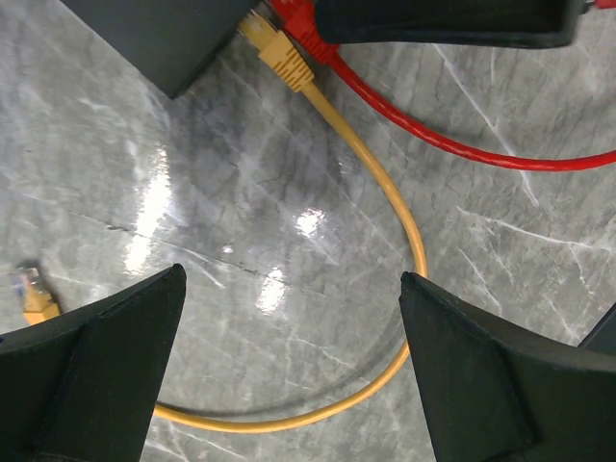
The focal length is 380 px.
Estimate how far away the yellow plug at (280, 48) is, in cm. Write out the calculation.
True size ≈ 1.3 cm
Edge pixels: (264, 61), (290, 40)
Size in pixels = √((290 − 264)² + (61 − 40)²) = 33 px
Depth = focal length × true size / size in pixels = 380 × 1.3 / 33 = 15.0 cm
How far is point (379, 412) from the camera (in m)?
0.26
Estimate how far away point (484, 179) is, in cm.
20.1
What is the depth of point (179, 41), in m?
0.13
